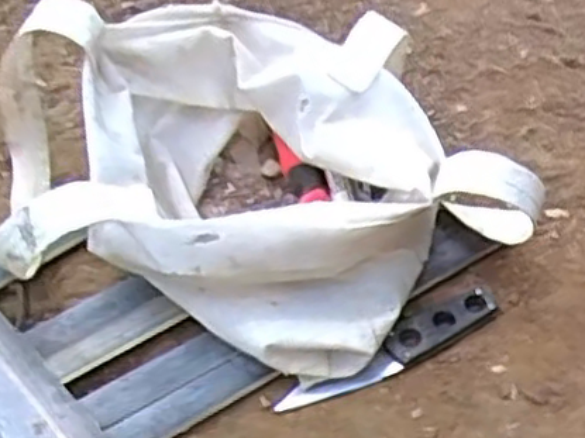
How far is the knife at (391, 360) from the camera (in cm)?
57.0
